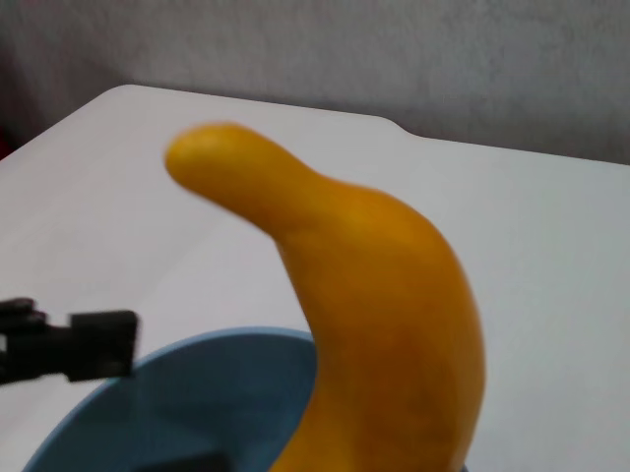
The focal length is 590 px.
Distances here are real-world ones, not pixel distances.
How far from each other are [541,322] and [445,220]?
119 millimetres

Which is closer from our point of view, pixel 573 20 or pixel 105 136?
pixel 573 20

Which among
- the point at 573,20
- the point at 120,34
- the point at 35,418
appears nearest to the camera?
the point at 35,418

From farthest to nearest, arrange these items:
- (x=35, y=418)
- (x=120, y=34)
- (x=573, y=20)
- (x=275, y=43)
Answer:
1. (x=120, y=34)
2. (x=275, y=43)
3. (x=573, y=20)
4. (x=35, y=418)

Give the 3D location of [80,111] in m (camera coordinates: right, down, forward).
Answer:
(-0.309, -0.161, 0.769)

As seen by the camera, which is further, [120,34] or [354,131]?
[120,34]

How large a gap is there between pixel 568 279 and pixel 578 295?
0.047ft

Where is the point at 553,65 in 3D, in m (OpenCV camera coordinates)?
(0.183, -0.136, 0.475)

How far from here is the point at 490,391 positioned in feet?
1.088

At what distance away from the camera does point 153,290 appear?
1.499ft

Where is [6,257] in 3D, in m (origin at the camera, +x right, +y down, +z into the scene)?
(-0.279, 0.018, 0.534)

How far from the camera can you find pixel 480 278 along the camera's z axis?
401 millimetres

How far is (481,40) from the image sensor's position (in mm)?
492

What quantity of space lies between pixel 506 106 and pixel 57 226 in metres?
0.421

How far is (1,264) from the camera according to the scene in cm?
52.6

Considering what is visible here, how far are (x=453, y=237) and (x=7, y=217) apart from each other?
43.4cm

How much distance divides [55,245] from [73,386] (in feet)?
0.594

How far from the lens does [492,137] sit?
0.551 metres

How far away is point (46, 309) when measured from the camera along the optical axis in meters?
0.464

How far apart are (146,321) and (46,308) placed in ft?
0.305

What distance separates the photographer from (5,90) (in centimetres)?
96.4

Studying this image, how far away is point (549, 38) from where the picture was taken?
1.518 ft
